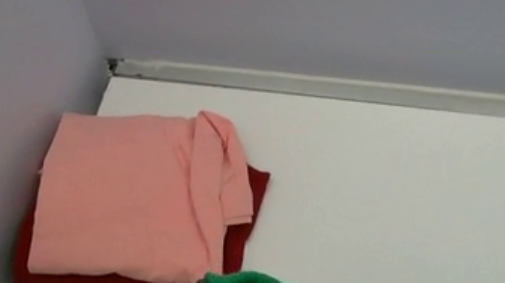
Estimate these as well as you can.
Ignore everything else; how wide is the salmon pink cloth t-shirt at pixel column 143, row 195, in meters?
0.234 meters
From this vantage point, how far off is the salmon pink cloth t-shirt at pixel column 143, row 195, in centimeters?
64.2 centimeters
